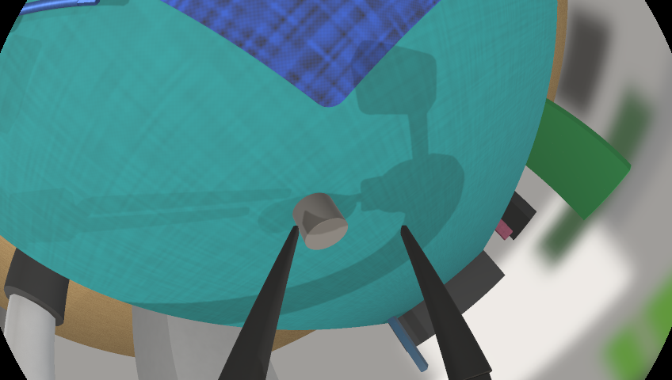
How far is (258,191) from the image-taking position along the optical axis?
0.459ft

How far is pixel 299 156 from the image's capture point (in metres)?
0.137

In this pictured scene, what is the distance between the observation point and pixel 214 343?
0.851 metres

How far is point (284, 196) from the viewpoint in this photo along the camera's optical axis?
6.01 inches

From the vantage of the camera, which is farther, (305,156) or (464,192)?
(464,192)

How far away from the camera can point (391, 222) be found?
250 millimetres

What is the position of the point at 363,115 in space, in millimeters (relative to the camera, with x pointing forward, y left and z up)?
(139, -18, 47)

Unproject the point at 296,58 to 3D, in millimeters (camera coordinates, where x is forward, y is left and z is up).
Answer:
(97, 19, 65)

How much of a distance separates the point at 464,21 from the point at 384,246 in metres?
0.266

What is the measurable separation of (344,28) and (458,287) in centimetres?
132.9

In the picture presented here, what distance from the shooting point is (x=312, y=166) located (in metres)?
0.147

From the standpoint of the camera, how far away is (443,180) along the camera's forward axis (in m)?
0.248

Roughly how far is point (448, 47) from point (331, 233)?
0.162 meters

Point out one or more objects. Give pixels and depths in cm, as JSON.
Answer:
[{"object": "cylinder", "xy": [319, 221], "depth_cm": 14.5}]

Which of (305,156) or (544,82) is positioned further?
(544,82)

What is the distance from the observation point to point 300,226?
0.154 metres

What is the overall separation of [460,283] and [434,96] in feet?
4.089
